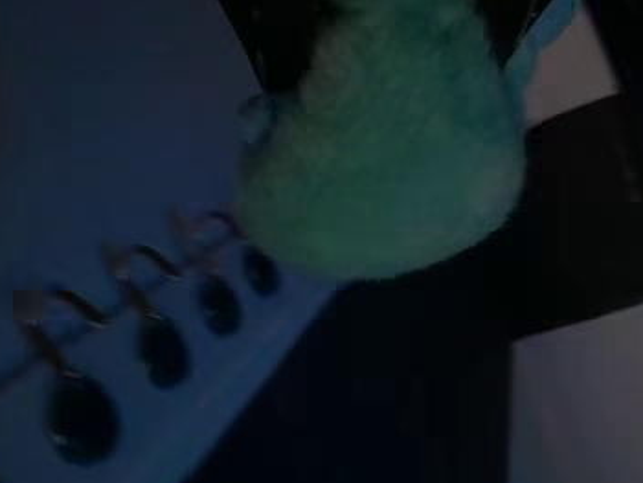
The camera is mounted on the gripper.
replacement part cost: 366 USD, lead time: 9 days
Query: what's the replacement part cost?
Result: The replacement part costs 366 USD.
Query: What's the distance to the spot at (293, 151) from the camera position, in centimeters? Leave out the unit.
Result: 8.5
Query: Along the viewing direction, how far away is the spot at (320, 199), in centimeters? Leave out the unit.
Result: 8.7
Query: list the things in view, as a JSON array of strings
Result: ["green fuzzy plush-like object", "row of dark hooks with rounded ends", "bluish panel", "pale flat surfaces"]
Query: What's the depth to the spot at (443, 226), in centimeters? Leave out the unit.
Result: 9.0
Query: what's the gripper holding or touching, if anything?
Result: It looks to be holding a green, fuzzy, plush-like object.
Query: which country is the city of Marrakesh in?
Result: Morocco
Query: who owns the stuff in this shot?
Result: Can't tell who owns it from a photo.
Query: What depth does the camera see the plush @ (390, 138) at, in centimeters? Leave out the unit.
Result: 8.0
